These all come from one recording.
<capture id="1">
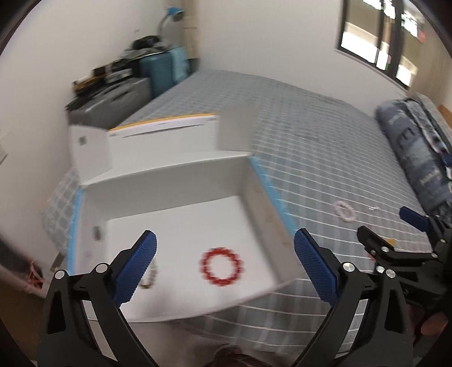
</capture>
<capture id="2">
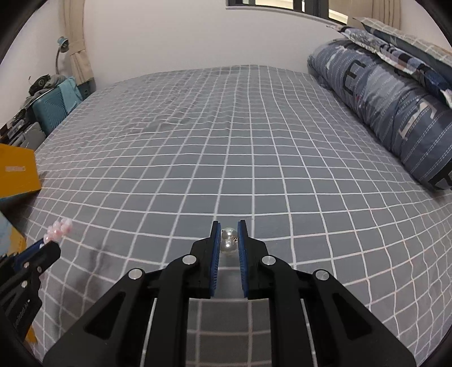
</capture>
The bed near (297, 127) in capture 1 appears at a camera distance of seventy-one centimetres.
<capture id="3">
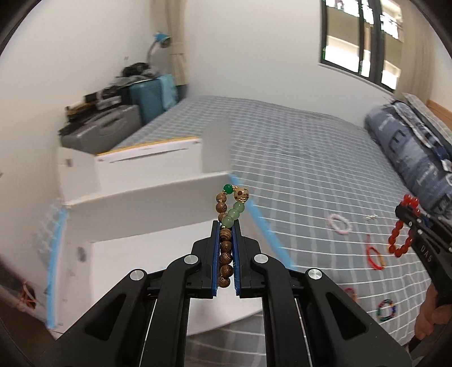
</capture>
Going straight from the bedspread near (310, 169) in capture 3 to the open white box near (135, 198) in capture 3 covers fifty-nine centimetres.
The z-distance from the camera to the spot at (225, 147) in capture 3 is thirty-four centimetres.
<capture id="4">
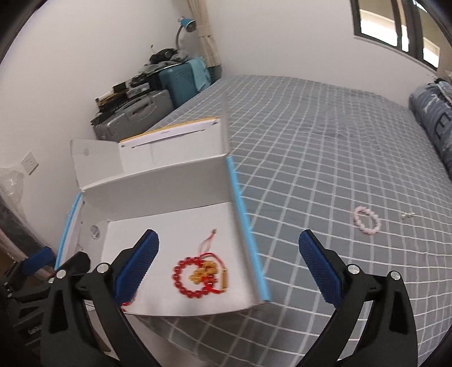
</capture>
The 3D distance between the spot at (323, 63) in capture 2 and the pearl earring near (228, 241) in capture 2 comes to eighty-nine centimetres.
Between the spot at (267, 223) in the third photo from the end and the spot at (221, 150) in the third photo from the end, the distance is nineteen centimetres.
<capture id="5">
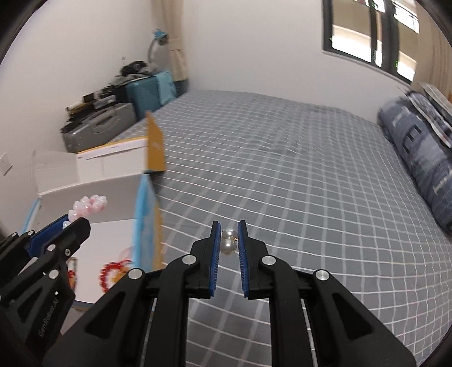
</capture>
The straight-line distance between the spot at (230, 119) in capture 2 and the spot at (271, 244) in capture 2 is thirty-seven centimetres.
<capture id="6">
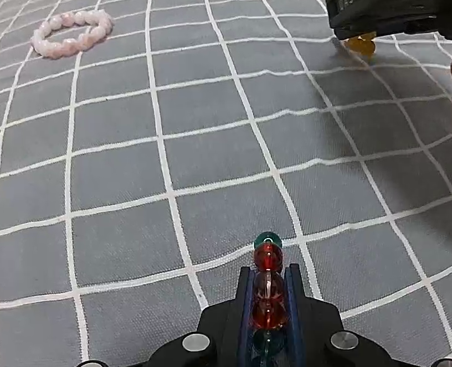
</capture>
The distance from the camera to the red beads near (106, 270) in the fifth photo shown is twenty-four centimetres.
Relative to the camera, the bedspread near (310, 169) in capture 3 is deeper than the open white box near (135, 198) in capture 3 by thirty-two centimetres.
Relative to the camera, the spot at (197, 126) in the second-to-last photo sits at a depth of seventy-eight centimetres.
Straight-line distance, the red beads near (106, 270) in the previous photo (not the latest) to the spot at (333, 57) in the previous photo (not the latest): one hundred thirty-eight centimetres.
